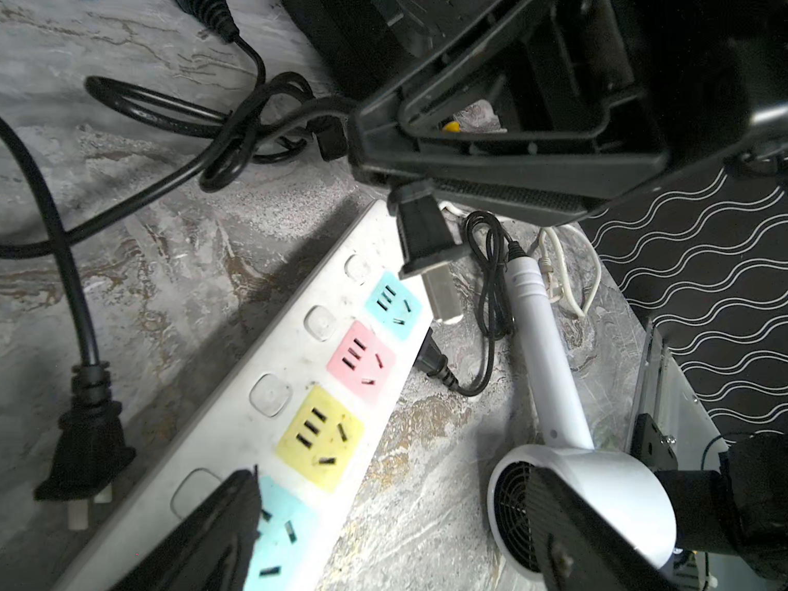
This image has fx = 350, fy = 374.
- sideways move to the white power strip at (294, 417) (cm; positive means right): -4.5
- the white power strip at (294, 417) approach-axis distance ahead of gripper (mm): 54
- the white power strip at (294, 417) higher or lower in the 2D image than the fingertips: higher
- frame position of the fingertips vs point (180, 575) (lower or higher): higher
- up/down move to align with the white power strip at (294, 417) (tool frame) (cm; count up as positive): -2.9
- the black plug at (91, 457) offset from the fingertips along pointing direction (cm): 1.7
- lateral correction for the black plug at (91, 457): left
